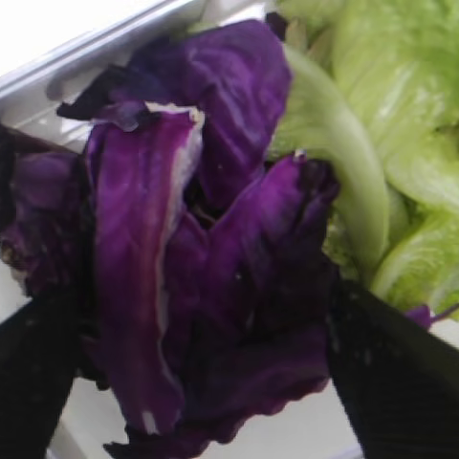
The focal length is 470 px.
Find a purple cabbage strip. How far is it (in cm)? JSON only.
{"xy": [147, 163], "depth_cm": 12.4}
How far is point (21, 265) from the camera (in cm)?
13.8
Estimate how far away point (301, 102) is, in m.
0.130
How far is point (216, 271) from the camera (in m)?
0.133
